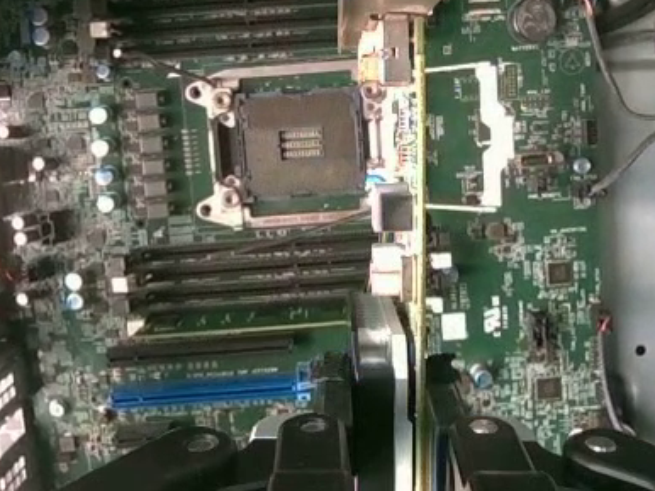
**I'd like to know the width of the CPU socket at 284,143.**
Around 5.8 centimeters

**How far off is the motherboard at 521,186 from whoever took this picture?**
Around 32.2 centimeters

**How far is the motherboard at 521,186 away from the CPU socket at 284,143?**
Around 11.6 centimeters

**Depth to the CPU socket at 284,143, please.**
Around 31.6 centimeters

